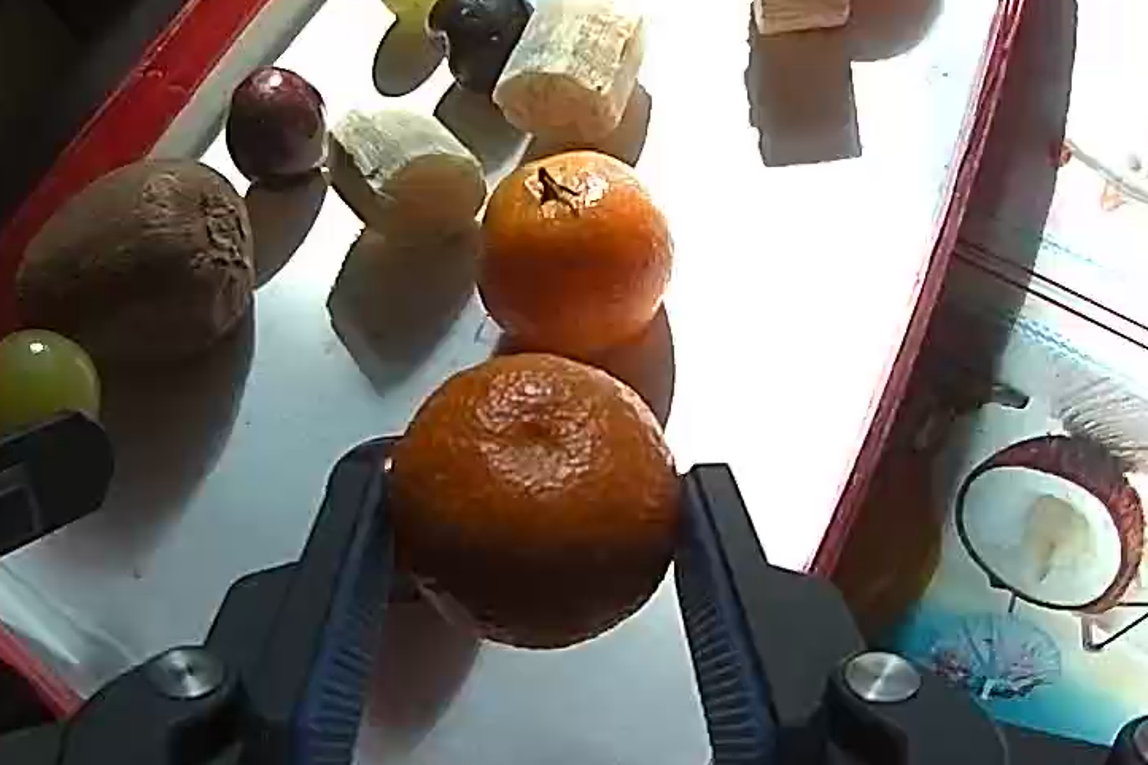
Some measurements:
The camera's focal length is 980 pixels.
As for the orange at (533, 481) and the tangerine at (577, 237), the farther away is the tangerine.
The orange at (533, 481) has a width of 3.5 cm.
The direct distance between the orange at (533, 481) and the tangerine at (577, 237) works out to 6.5 cm.
